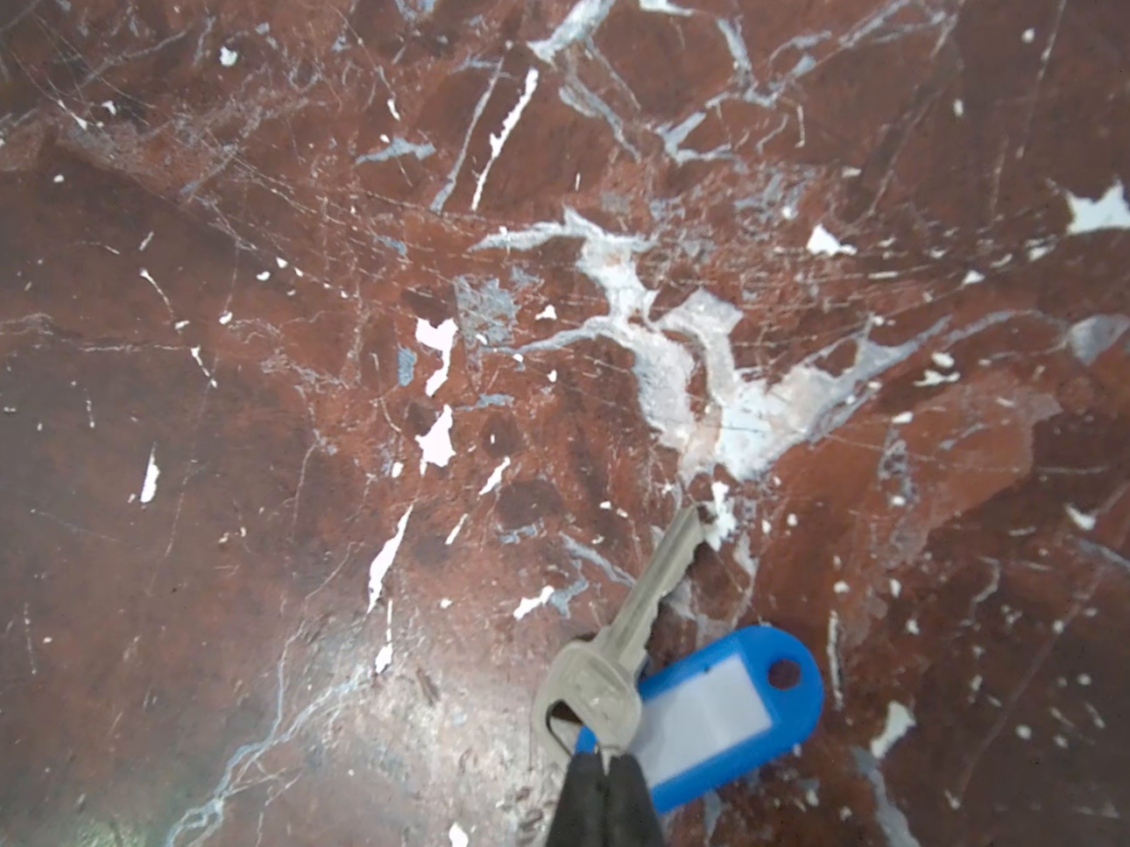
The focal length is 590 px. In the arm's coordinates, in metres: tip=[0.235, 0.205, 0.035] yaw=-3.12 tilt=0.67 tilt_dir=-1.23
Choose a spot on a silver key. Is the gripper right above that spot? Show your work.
Silver key: at (637, 624)
Where the gripper would land: (623, 729)
Offset right in the image ≈ 0.005 m
Offset up in the image ≈ 0.020 m
Image right, in the arm's axes = (cos(yaw), sin(yaw)) = (cos(-3.12), sin(-3.12)) = (-1.000, -0.022)
Image up, in the arm's axes = (-sin(yaw), cos(yaw)) = (0.022, -1.000)
Move = offset right × image right + offset up × image up = 0.005 × (-1.000, -0.022) + 0.020 × (0.022, -1.000) = (-0.005, -0.020) m
New position = tip + move = (0.235, 0.205) + (-0.005, -0.020) = (0.230, 0.185) m
Distance to move = √((-0.005)² + (-0.020)²) = 0.021 m
Lined up (within 0.02 m)? 0.021 ≥ 0.02, so no
